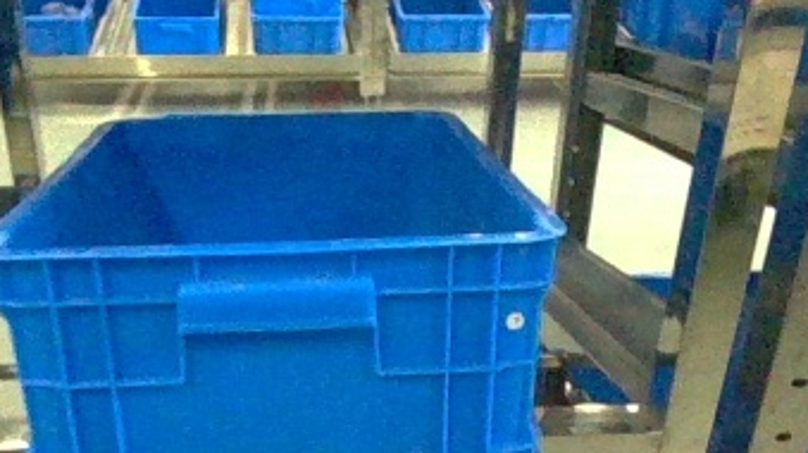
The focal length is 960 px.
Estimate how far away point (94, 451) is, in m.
0.55
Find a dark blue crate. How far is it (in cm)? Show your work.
Location: (239, 327)
Edge pixels: (9, 319), (544, 291)
Span in the image = √((544 - 9)² + (319 - 291)²) = 536 px
True span ≈ 29.3 cm
Depth = focal length · true span / span in the image = 960 · 29.3 / 536 = 52.5 cm
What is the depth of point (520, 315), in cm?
53.6
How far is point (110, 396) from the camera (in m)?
0.54
